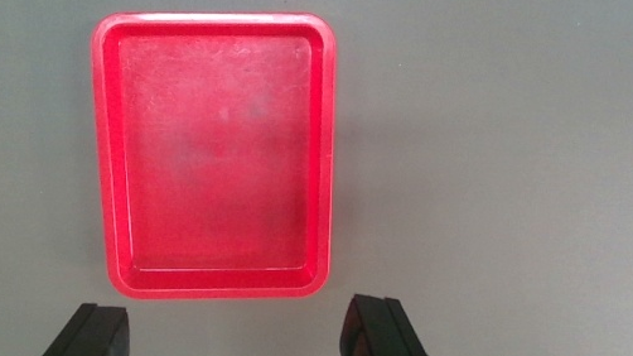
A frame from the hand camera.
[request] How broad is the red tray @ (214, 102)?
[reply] I'd say 261 mm.
